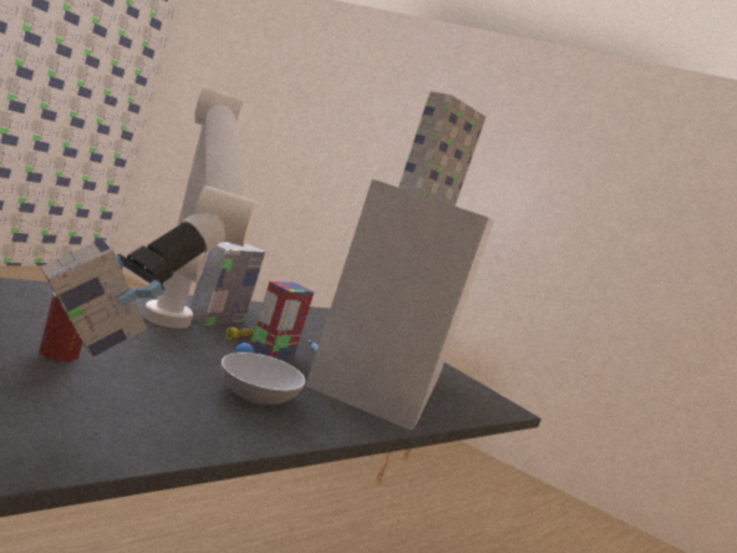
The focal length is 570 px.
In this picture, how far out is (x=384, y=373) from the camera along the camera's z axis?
1230mm

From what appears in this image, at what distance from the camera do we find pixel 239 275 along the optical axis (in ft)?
4.913

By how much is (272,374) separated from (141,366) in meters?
0.259

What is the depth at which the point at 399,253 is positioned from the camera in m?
1.200

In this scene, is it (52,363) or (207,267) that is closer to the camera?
(52,363)

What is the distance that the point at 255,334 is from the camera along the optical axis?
1382 mm

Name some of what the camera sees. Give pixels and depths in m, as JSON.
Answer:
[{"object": "bowl", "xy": [260, 375], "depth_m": 1.210}, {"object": "box", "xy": [442, 148], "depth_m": 1.231}]

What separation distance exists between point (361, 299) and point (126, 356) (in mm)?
486

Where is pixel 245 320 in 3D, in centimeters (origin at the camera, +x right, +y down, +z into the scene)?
(-34.4, 12.4, 160.2)

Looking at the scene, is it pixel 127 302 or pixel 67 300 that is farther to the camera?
pixel 127 302

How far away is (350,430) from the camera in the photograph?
1.131 metres

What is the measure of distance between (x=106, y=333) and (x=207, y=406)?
0.243 metres

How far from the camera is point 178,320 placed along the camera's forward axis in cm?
135.9

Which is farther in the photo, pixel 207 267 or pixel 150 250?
pixel 207 267

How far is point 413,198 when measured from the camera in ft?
3.880

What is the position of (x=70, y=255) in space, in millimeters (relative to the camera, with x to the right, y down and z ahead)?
(-420, -29, 806)

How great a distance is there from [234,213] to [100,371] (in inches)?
15.26

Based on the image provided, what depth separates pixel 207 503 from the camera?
7.341 feet
